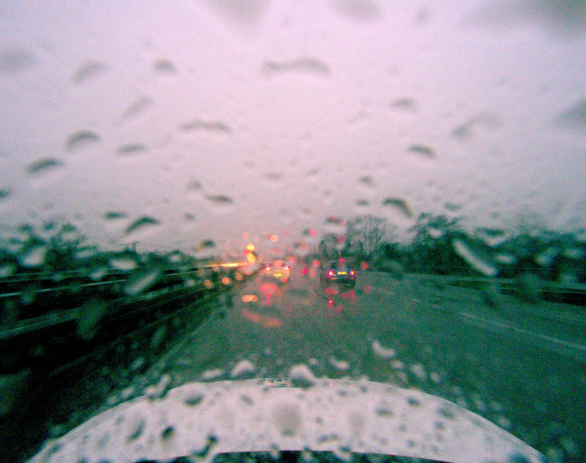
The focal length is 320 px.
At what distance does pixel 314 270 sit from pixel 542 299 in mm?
9347

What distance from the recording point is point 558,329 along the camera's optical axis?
6.84 m

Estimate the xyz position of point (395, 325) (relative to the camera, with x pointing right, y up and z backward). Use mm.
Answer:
(2329, -2125, -7200)

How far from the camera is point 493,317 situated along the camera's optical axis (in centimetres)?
801

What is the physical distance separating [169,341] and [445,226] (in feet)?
121

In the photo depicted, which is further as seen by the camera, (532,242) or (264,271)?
(532,242)

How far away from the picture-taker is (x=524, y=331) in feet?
21.3

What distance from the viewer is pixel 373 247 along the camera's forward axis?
1682cm

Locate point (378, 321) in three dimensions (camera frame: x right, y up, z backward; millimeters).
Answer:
(2087, -2187, -7740)

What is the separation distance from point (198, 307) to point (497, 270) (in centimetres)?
2575

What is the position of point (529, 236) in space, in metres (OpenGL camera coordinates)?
(19.71, -0.51, -27.62)

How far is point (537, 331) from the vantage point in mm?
6581

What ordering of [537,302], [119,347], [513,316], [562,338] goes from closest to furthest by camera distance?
[119,347]
[562,338]
[513,316]
[537,302]

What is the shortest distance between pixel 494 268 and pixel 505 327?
23399 mm

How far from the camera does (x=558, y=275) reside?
2243 cm

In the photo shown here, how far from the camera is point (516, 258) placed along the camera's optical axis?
92.3ft

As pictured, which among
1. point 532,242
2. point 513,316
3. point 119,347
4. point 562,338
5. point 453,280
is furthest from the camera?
point 532,242

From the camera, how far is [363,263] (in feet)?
54.9

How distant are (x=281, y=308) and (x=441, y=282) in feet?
32.8

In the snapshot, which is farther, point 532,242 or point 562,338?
point 532,242

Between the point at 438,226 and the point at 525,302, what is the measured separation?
92.1 ft

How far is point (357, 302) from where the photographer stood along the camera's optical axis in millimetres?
16498

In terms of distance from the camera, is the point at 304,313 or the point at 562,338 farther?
the point at 304,313
